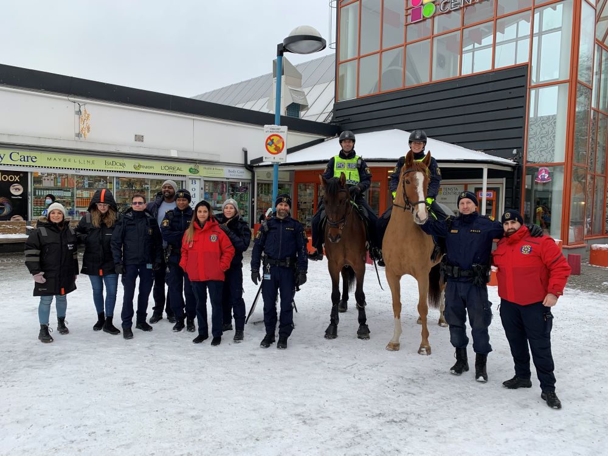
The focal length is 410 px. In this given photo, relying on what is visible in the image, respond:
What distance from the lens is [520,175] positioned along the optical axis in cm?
1320

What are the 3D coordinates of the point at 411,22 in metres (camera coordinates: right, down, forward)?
(4.15, -7.92, 15.72)

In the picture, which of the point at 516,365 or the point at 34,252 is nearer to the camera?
the point at 516,365

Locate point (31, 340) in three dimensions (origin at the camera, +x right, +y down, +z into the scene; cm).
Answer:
(-338, 140, 506)

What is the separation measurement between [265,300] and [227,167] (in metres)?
10.9

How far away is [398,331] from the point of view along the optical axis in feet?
16.7

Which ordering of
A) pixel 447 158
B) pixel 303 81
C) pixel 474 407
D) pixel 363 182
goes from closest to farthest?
pixel 474 407, pixel 363 182, pixel 447 158, pixel 303 81

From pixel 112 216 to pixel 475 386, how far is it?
4.76 meters

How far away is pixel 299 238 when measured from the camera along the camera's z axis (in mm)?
5176

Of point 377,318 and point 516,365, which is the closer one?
point 516,365

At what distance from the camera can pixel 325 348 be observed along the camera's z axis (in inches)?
200

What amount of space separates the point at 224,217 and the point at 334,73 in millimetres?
25053

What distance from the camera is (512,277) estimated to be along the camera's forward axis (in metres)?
3.73

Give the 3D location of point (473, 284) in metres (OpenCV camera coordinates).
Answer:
(1.70, 0.56, 4.10)

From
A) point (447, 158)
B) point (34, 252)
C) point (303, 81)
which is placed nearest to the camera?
point (34, 252)

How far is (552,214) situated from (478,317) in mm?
10586

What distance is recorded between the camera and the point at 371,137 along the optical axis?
16.0 meters

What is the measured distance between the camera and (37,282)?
15.9ft

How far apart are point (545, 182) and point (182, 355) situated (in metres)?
12.4

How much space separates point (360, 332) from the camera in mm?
5473

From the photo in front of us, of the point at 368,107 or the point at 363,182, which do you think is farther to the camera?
the point at 368,107

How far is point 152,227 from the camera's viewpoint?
547 cm

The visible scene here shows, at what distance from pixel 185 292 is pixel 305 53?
16.7 ft
